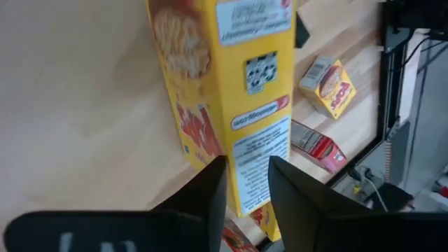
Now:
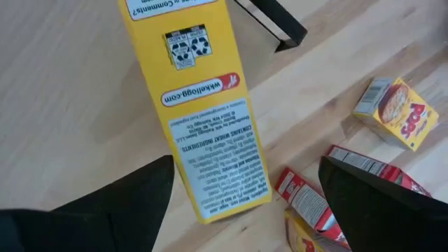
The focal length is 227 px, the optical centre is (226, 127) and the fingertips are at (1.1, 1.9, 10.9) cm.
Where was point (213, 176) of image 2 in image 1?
[256, 182]
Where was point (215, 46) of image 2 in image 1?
[280, 72]
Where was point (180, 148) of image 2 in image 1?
[238, 164]
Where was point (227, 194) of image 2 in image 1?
[262, 193]
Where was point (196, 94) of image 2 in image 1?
[258, 117]
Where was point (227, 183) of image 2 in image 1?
[265, 185]
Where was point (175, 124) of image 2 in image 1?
[238, 144]
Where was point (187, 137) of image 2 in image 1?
[245, 154]
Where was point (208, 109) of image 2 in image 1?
[264, 128]
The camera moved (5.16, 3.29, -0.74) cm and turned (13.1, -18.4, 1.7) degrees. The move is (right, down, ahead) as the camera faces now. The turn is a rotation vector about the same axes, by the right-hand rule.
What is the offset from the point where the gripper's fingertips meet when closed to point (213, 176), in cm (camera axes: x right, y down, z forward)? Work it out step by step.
Same point in image 1: (256, 182)
Lens distortion: small
Corrected for the turn = (256, 182) rotated by (-13.1, 18.4, -1.7) degrees = (347, 249)
Shift in x = 347 - 213 = 134 px
Pixels from centre = 347 - 226 = 121 px
Depth = (focal length × move right - pixels from centre × move ahead) / shift = (227 × 5.16 - 121 × (-0.74)) / 134 = (1171.32 - (-89.54)) / 134 = 1260.86 / 134 = 9.4 cm
Right of the camera = (x - centre x) × depth / focal length = (213 - 226) × 9.4 / 227 = -0.5 cm
Down from the camera = (y - centre y) × depth / focal length = (176 - 127) × 9.4 / 227 = 2.0 cm
From the fingertips = (right, down, depth) - fingertips = (-0.5, 2.0, 9.4) - (1.1, 1.9, 10.9) = (-1.6, 0.1, -1.5) cm
Between the fingers? yes
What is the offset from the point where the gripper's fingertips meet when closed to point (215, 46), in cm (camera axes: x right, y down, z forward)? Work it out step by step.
Same point in image 1: (280, 72)
Lens distortion: small
Corrected for the turn = (280, 72) rotated by (-13.1, 18.4, -1.7) degrees = (362, 119)
Shift in x = 362 - 215 = 147 px
Pixels from centre = 362 - 226 = 136 px
Depth = (focal length × move right - pixels from centre × move ahead) / shift = (227 × 5.16 - 136 × (-0.74)) / 147 = (1171.32 - (-100.64)) / 147 = 1271.96 / 147 = 8.7 cm
Right of the camera = (x - centre x) × depth / focal length = (215 - 226) × 8.7 / 227 = -0.4 cm
Down from the camera = (y - centre y) × depth / focal length = (46 - 127) × 8.7 / 227 = -3.1 cm
From the fingertips = (right, down, depth) - fingertips = (-0.4, -3.1, 8.7) - (1.1, 1.9, 10.9) = (-1.5, -5.0, -2.2) cm
Between the fingers? no
